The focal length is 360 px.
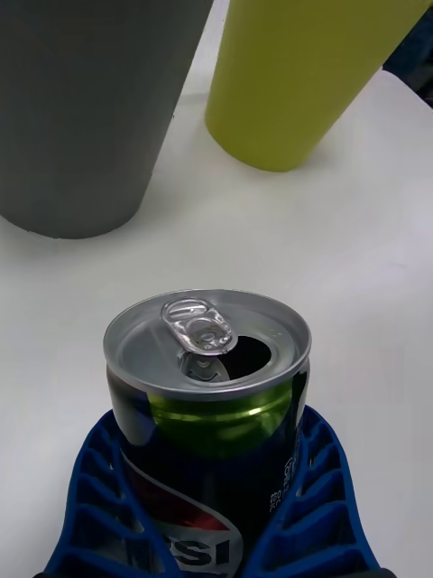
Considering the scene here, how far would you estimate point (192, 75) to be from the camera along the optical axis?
0.523m

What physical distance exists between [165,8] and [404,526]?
41.1cm

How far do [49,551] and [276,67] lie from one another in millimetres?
442

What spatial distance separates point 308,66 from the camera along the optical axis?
34.3 centimetres

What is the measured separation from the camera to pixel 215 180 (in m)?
0.429

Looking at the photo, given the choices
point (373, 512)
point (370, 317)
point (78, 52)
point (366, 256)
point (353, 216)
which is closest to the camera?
point (78, 52)

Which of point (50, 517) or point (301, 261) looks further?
point (301, 261)

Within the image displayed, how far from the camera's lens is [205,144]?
457 mm

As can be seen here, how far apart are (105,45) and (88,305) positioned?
192 mm

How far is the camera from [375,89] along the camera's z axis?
70.4 centimetres

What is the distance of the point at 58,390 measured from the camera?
0.870 ft

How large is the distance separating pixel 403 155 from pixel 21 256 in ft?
2.011

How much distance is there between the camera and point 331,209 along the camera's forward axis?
473 mm

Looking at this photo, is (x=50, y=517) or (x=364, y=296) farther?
(x=364, y=296)

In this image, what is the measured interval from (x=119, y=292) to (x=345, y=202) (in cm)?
33.9

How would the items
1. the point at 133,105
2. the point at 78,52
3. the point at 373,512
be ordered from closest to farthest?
the point at 78,52, the point at 133,105, the point at 373,512

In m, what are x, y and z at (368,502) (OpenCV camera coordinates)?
(0.130, 0.180, 0.298)

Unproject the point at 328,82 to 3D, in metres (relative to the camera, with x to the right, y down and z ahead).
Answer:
(0.115, -0.211, 0.357)

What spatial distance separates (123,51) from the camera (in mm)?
192

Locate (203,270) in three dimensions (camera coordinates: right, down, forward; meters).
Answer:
(-0.012, -0.021, 0.359)

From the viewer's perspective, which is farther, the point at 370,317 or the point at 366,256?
the point at 366,256

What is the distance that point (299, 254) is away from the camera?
41.3 centimetres

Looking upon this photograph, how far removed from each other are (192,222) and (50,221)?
0.473 ft
